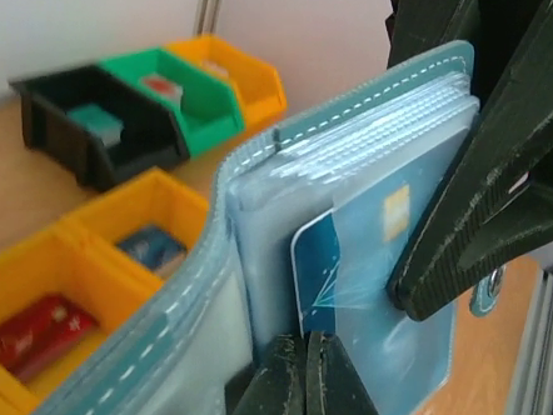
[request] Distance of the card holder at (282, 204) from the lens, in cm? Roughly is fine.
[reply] 8 cm or so.
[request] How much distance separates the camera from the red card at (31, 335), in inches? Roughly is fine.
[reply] Somewhere near 16 in.
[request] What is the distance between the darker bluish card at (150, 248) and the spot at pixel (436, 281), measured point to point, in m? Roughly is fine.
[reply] My estimate is 0.43 m.
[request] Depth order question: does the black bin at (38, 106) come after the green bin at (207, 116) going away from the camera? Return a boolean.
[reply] False
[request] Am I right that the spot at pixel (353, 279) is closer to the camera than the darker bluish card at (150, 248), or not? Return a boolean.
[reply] True
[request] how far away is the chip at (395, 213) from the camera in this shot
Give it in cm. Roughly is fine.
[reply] I'd say 10 cm.
